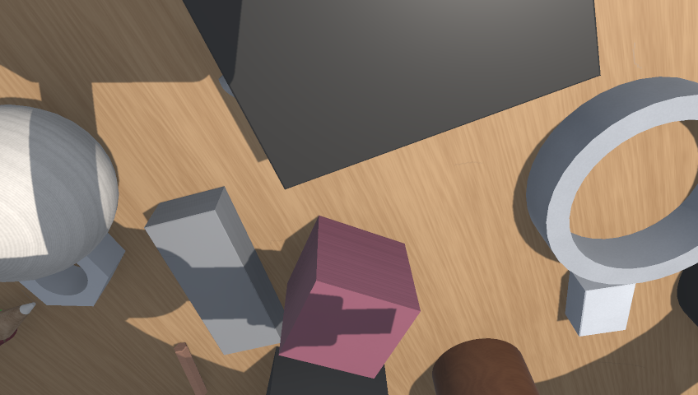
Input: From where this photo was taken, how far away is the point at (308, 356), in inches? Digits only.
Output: 8.0
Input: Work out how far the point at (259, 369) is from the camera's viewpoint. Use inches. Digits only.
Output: 11.0
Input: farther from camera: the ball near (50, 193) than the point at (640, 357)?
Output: no
